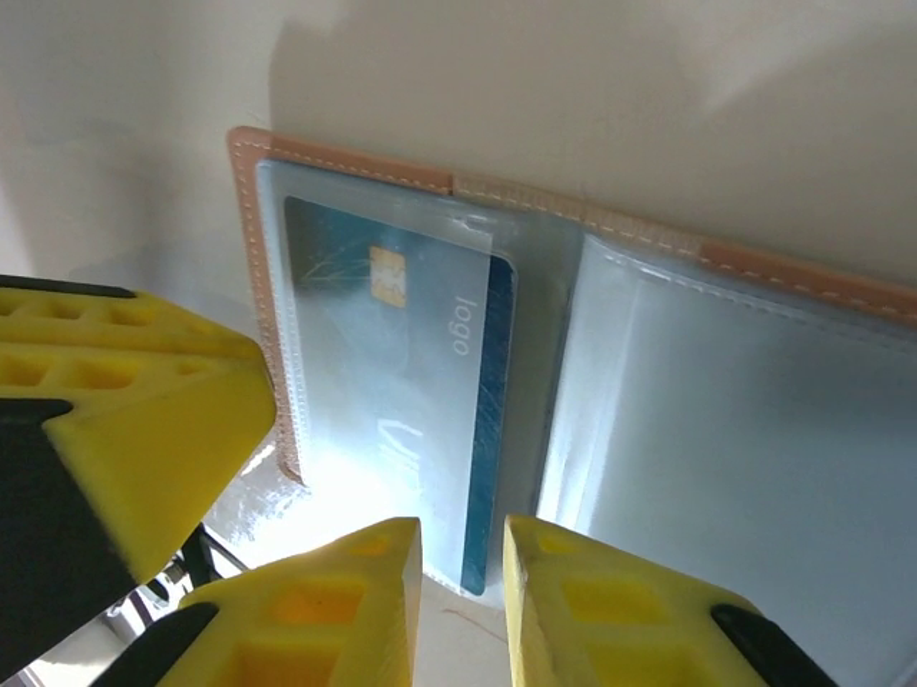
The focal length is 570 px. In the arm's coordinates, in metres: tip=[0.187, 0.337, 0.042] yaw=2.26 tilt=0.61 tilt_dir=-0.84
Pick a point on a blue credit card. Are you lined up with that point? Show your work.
Blue credit card: at (401, 372)
Going straight down, the gripper lands at: (523, 478)
Error right in the picture ≈ -0.029 m
Error up in the picture ≈ 0.014 m
Picture right, in the arm's axes = (cos(yaw), sin(yaw)) = (cos(2.26), sin(2.26)) = (-0.636, 0.772)
Picture up, in the arm's axes = (-sin(yaw), cos(yaw)) = (-0.772, -0.636)
Move = error right · picture right + error up · picture up = -0.029 · (-0.636, 0.772) + 0.014 · (-0.772, -0.636) = (0.008, -0.031) m
New position = tip + move = (0.187, 0.337) + (0.008, -0.031) = (0.195, 0.306) m
Length of the move = √(0.008² + (-0.031)²) = 0.032 m
Lined up (within 0.02 m)? 0.032 ≥ 0.02, so no
